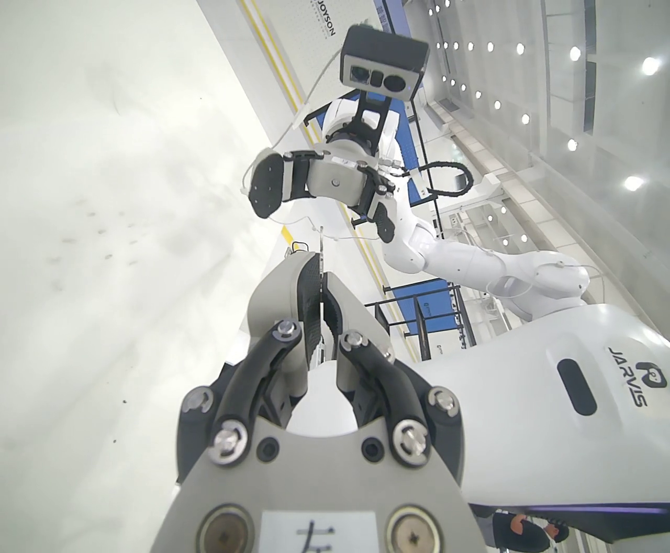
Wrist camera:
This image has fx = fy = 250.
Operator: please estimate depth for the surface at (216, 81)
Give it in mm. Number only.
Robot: 442
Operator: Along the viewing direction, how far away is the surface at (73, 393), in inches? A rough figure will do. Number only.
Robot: 7
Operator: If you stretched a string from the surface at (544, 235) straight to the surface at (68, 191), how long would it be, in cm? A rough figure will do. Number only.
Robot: 652
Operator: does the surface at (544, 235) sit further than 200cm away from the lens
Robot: Yes
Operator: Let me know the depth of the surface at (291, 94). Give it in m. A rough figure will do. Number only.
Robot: 2.51
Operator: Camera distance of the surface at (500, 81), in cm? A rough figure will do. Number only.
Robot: 503
